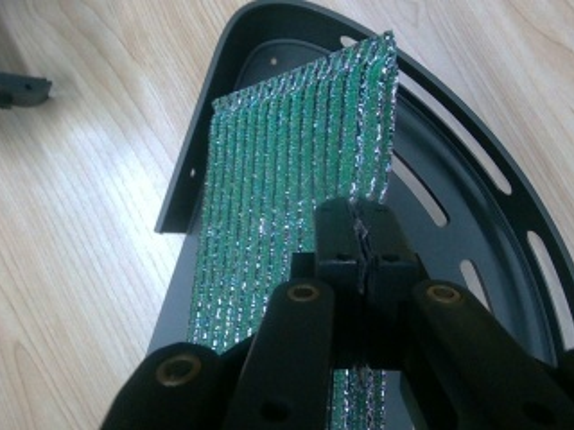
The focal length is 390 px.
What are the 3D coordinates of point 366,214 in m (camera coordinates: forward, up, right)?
(0.096, 0.000, 0.020)

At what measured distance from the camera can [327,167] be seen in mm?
120

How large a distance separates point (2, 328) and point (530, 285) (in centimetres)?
28.7

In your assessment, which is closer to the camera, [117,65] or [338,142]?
[338,142]

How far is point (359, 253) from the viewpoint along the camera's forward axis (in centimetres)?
8.2

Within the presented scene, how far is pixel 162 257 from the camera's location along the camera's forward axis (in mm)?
220

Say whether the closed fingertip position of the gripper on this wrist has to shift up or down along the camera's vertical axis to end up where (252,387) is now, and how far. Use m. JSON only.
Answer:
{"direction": "down", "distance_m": 0.017}

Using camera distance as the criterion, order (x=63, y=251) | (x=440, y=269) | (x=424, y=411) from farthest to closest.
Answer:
(x=63, y=251)
(x=440, y=269)
(x=424, y=411)

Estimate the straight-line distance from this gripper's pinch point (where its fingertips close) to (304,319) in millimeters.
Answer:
49

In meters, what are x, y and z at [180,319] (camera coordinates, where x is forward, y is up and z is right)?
(0.215, -0.057, -0.057)

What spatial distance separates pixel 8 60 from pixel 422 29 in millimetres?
243

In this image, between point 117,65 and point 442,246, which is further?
point 117,65

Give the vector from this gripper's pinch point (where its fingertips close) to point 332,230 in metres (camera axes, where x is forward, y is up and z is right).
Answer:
(-0.021, 0.003, -0.005)

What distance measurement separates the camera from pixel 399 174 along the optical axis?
0.684 feet

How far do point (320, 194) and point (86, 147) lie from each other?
0.553ft

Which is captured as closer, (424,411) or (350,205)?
(424,411)

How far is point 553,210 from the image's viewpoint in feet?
0.650

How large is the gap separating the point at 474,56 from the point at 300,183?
0.148 meters

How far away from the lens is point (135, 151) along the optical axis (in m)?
0.227

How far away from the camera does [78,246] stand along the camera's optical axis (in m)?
0.226

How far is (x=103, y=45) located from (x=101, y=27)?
1.1 cm

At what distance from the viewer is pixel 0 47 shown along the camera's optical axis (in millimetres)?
243

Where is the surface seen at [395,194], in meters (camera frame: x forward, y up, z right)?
(0.206, 0.011, 0.059)

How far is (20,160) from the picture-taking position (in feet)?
0.767

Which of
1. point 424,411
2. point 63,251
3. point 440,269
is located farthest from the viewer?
point 63,251

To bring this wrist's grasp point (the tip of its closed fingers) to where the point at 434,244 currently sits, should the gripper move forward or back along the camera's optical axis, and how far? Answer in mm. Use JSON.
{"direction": "forward", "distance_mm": 90}

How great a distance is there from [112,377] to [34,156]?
5.23 inches
